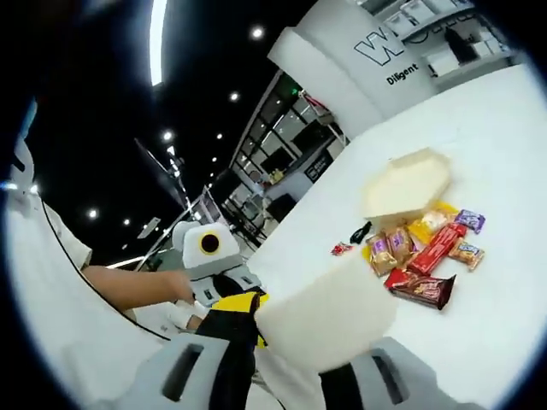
<question>How far is the point at column 166, row 258 from where the picture was taken?
(A) 4.25 m
(B) 2.24 m</question>
<answer>(A)</answer>
<question>Work out which of the point at column 399, row 94 and the point at column 155, row 243 is closer to the camera.
(A) the point at column 399, row 94
(B) the point at column 155, row 243</question>
<answer>(A)</answer>
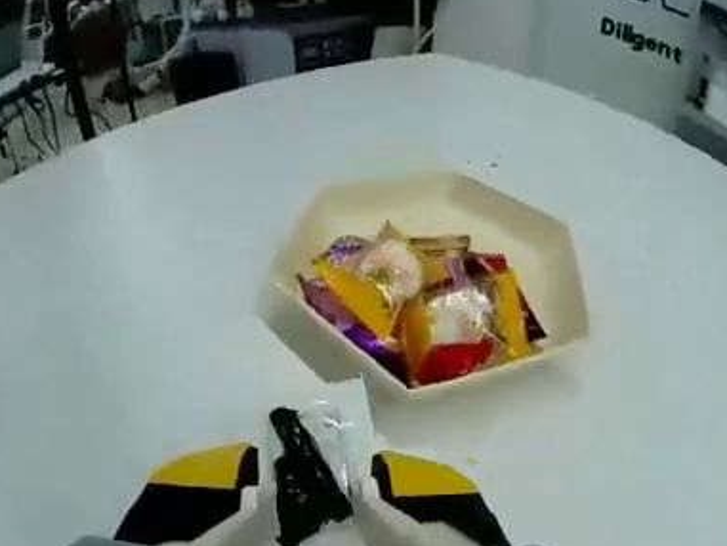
<question>How far is the point at column 395, row 531 from where the picture was taken?
(A) 0.03 m
(B) 0.10 m
(C) 0.05 m
(D) 0.07 m</question>
<answer>(D)</answer>
<question>Work out which of the point at column 531, row 428 and the point at column 254, row 44 is closer to the camera.
(A) the point at column 531, row 428
(B) the point at column 254, row 44</question>
<answer>(A)</answer>
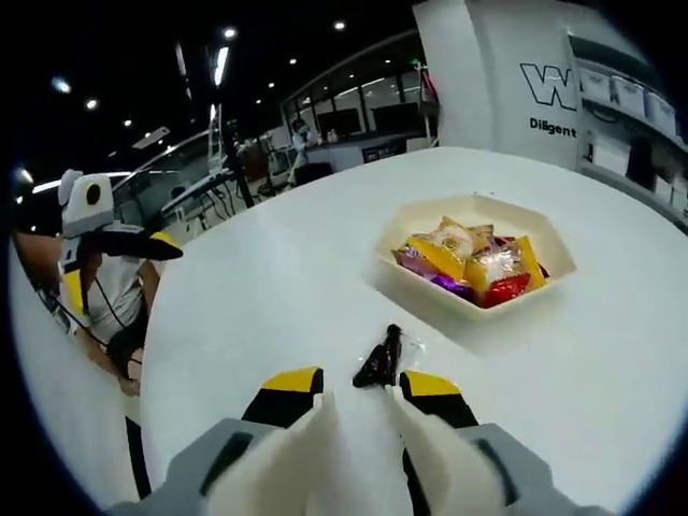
<question>How far is the point at column 391, row 162 from where the picture was taken?
(A) 0.29 m
(B) 0.70 m
(C) 0.45 m</question>
<answer>(B)</answer>
<question>Work out which of the point at column 341, row 144 and the point at column 493, row 171 is closer to the camera.
(A) the point at column 341, row 144
(B) the point at column 493, row 171</question>
<answer>(B)</answer>
